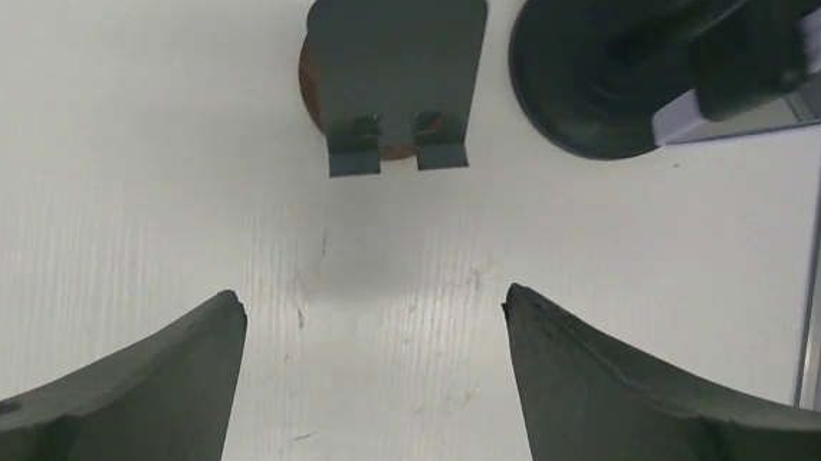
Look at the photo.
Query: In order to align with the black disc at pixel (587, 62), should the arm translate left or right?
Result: Should be right.
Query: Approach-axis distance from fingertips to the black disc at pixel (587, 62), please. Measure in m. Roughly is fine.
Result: 0.18 m in the pointing direction.
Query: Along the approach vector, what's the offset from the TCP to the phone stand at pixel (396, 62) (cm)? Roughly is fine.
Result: 11 cm along the approach axis.
